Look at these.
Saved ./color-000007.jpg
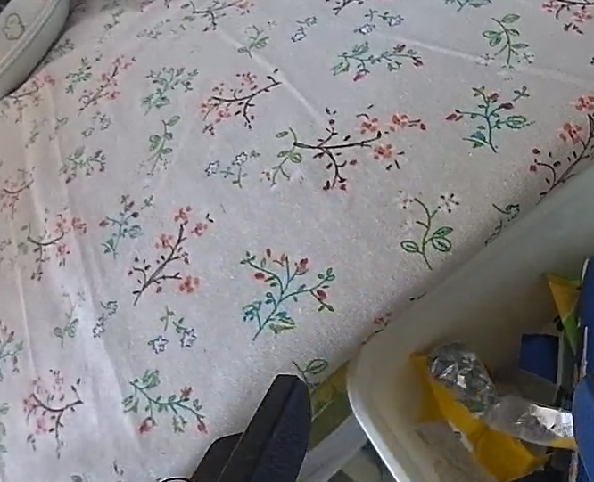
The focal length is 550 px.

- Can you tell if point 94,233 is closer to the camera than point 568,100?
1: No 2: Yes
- 1
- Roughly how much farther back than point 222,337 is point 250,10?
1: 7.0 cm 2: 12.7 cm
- 2
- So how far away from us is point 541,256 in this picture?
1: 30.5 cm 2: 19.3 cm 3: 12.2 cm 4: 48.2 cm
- 1
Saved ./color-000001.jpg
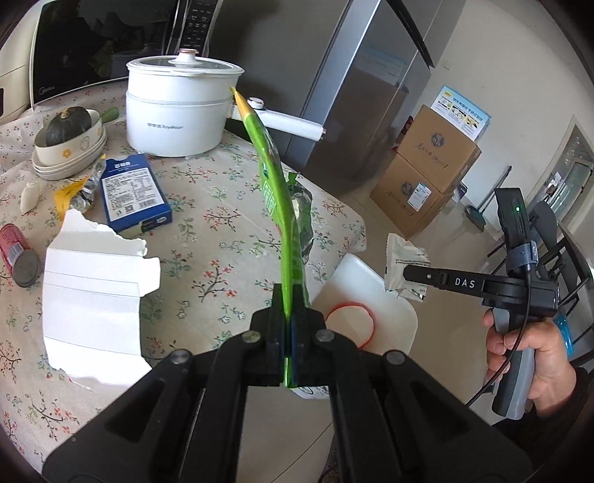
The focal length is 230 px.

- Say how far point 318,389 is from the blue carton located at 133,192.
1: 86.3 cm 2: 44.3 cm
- 2
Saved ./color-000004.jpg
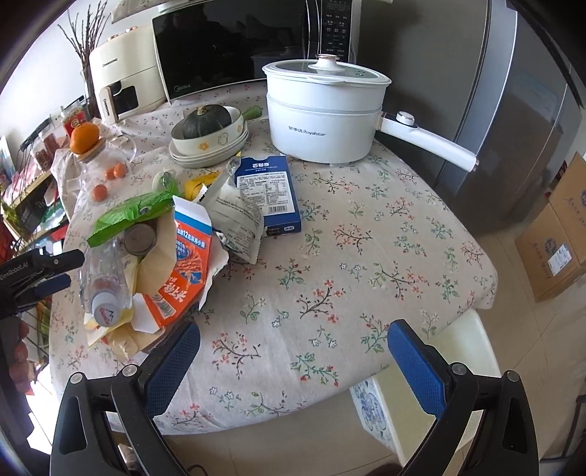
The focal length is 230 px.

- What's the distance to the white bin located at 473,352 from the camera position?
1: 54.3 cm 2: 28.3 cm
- 2
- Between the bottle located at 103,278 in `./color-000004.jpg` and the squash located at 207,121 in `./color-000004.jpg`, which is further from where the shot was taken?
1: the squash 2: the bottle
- 1
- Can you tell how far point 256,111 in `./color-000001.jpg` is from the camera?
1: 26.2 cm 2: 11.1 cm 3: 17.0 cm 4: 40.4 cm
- 4
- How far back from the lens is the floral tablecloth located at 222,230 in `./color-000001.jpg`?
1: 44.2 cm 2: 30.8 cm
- 2
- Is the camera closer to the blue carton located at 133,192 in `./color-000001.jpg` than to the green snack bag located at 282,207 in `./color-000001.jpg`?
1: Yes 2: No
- 2
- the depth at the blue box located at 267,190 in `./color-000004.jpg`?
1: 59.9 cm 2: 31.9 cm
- 2
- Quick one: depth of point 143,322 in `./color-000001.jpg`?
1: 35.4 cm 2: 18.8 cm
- 2
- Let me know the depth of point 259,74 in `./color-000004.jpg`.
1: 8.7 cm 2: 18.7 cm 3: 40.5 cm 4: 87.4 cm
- 3
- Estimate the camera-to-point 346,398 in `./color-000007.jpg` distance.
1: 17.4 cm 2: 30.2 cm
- 2
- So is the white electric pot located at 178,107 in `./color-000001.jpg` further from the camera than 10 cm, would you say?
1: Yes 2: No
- 1
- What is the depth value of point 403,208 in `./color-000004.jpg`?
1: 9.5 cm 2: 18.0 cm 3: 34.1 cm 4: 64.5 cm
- 3
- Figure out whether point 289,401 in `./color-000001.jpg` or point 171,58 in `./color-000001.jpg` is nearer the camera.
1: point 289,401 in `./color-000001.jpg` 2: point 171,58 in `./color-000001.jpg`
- 2
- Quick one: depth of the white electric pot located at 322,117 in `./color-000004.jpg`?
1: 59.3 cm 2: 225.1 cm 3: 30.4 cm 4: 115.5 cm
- 3
